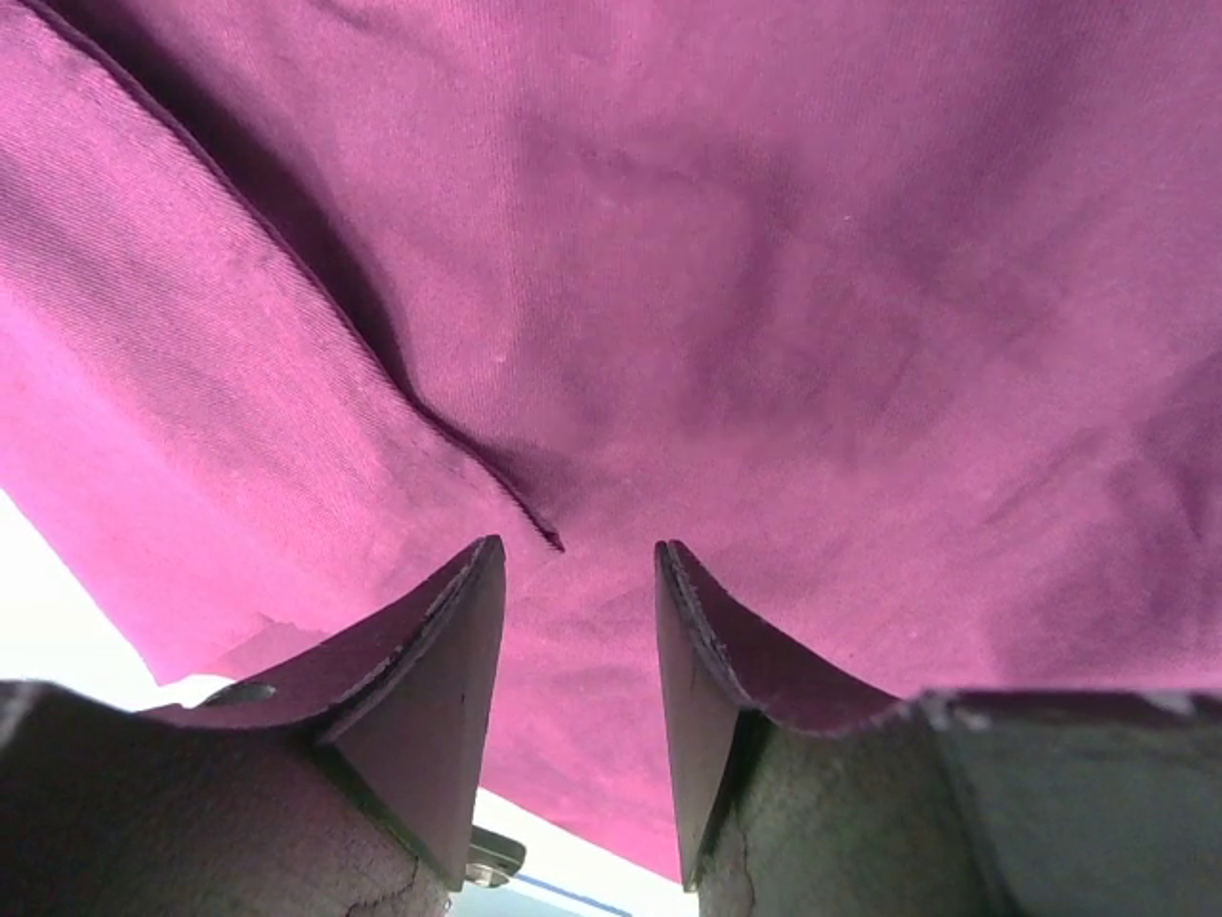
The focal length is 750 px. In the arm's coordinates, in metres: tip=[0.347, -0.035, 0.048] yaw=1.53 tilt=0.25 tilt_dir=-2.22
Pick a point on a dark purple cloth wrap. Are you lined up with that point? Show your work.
Dark purple cloth wrap: pixel (802, 287)
Spot straight below the gripper: (609, 468)
Gap right in the picture ≈ 0.034 m
Gap up in the picture ≈ 0.050 m
Picture right, in the arm's axes = (cos(yaw), sin(yaw)) = (cos(1.53), sin(1.53)) = (0.041, 0.999)
Picture up, in the arm's axes = (-sin(yaw), cos(yaw)) = (-0.999, 0.041)
Move = gap right × picture right + gap up × picture up = 0.034 × (0.041, 0.999) + 0.050 × (-0.999, 0.041) = (-0.049, 0.036) m
New position = tip + move = (0.347, -0.035) + (-0.049, 0.036) = (0.298, 0.001) m
Distance to move = √((-0.049)² + 0.036²) = 0.061 m
Lined up (within 0.02 m)? 0.061 ≥ 0.02, so no
